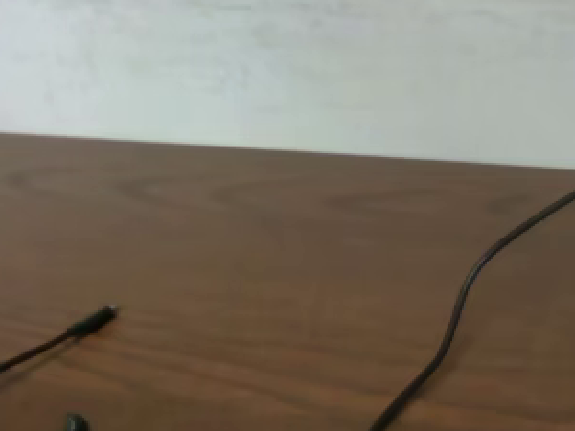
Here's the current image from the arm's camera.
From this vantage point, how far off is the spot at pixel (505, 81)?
~561 millimetres
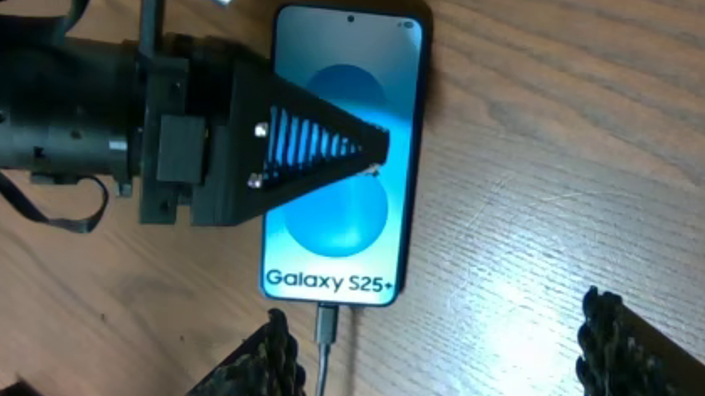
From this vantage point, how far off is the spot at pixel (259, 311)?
~378 millimetres
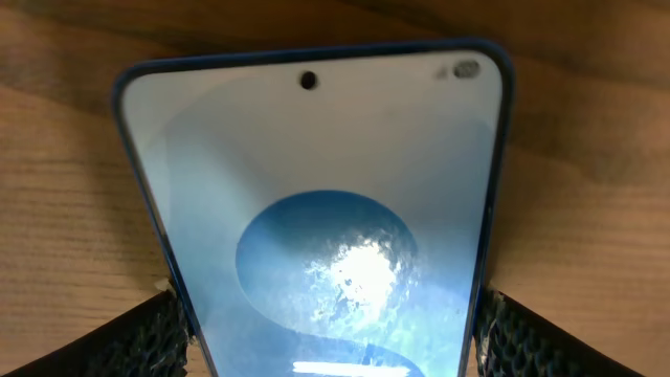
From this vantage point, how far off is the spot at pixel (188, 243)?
~82 millimetres
